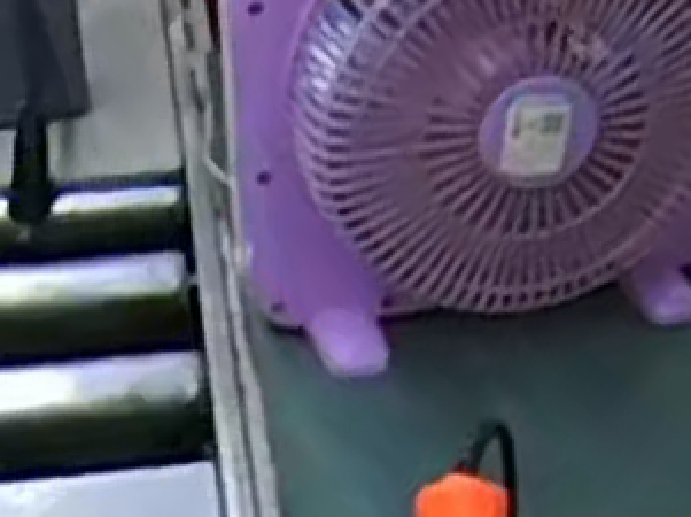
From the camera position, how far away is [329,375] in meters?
1.062

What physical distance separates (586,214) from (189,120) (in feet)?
1.581

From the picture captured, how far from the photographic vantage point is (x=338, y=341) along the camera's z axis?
1.067 metres

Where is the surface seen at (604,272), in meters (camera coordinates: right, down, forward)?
(0.159, 0.008, 1.059)

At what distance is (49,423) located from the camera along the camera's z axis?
1174mm

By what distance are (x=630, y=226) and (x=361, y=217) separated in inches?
6.77

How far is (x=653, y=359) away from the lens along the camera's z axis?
1030 mm

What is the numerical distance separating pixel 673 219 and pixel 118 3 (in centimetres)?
85.9

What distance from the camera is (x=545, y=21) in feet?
3.123

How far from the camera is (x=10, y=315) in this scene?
48.58 inches

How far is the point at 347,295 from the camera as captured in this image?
1.067m

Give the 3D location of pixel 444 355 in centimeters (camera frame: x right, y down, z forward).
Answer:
(6.0, 5.8, 104.8)

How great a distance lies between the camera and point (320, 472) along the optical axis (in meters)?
0.993

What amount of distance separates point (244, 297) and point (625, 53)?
309 millimetres

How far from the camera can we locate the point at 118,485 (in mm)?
1017

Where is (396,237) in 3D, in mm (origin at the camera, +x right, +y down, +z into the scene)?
(29, -12, 998)

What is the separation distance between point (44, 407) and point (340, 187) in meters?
0.297

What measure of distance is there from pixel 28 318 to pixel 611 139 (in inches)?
17.96
